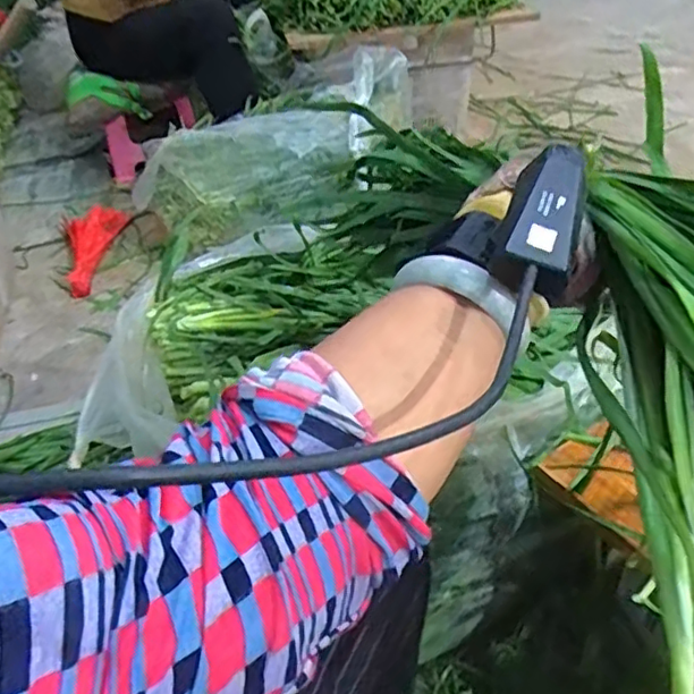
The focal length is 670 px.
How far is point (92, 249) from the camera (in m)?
1.438
